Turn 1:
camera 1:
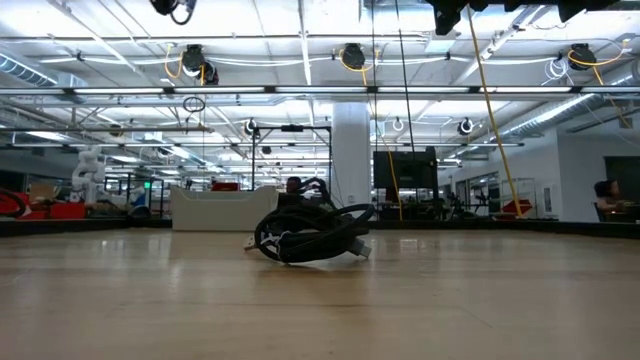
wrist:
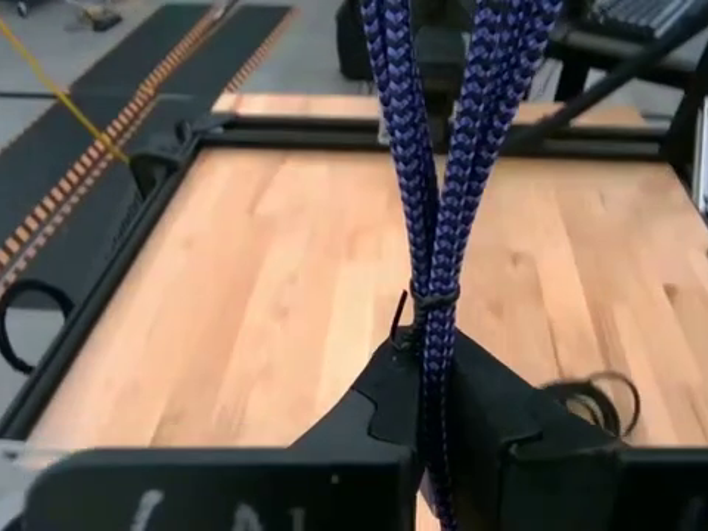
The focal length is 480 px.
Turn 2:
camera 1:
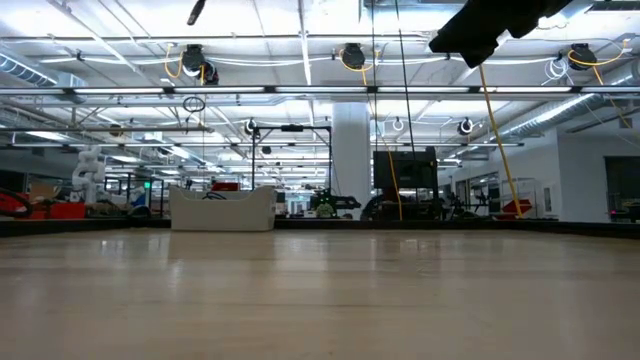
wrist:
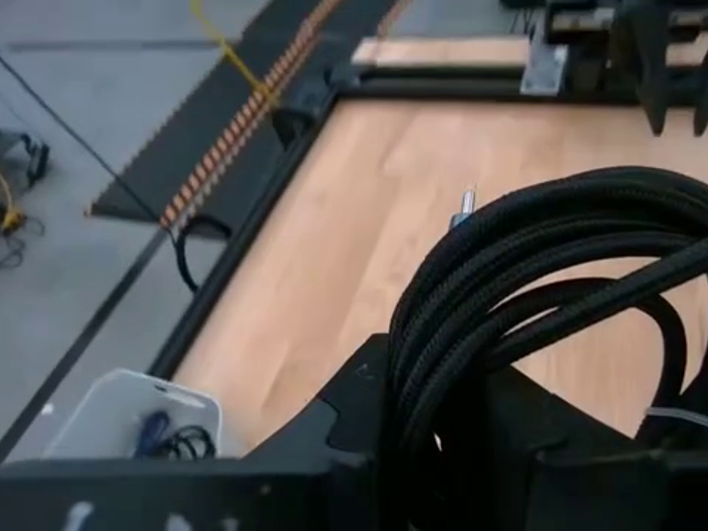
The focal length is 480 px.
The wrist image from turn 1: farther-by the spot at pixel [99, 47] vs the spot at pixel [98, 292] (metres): 2.6
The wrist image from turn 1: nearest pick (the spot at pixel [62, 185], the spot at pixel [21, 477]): spot at pixel [21, 477]
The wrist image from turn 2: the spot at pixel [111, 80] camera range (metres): 3.0
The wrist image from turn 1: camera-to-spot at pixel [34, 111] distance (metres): 2.6
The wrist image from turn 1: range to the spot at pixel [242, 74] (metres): 2.8
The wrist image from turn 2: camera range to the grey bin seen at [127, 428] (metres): 0.4
